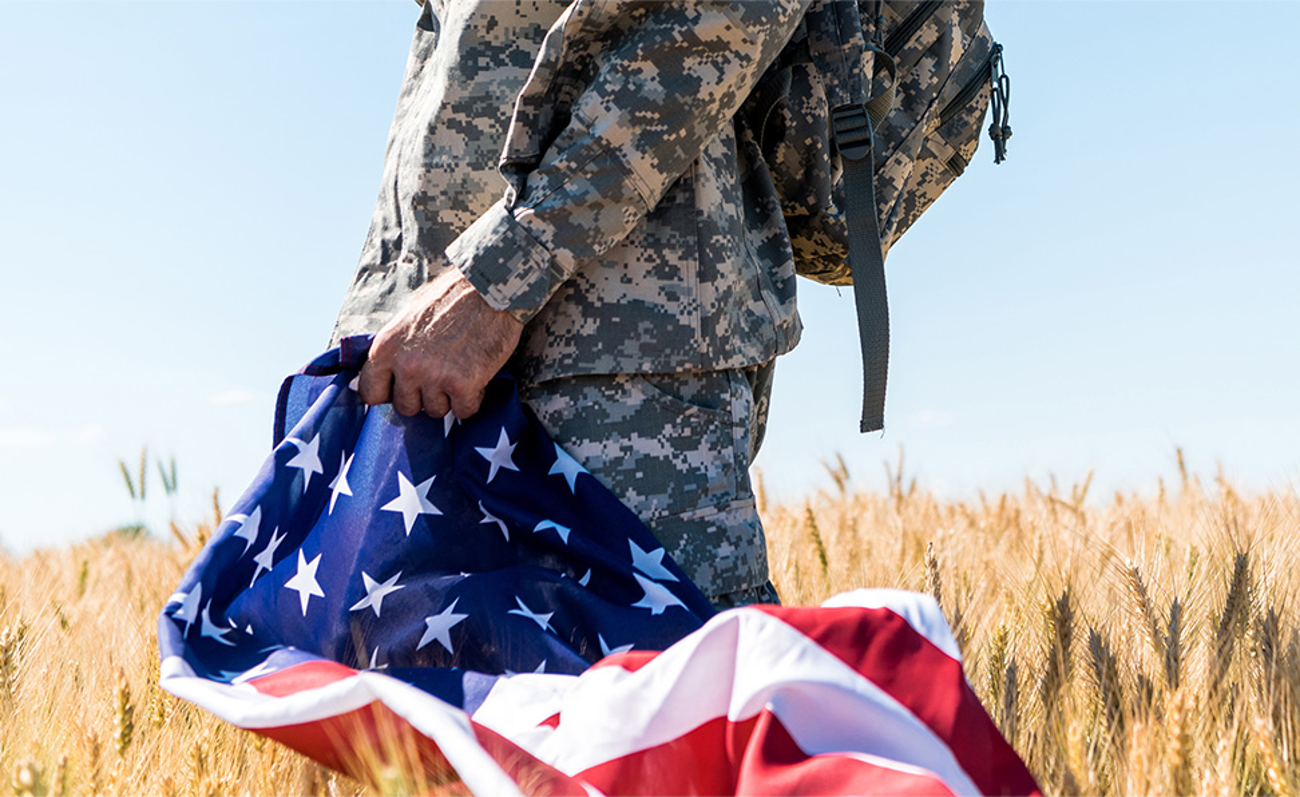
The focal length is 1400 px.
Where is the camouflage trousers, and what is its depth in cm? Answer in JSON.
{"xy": [677, 462], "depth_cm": 103.4}
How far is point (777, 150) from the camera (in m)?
1.187
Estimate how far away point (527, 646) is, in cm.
94.2
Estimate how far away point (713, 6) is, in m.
1.007
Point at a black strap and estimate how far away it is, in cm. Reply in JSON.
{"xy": [865, 256], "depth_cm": 114.7}
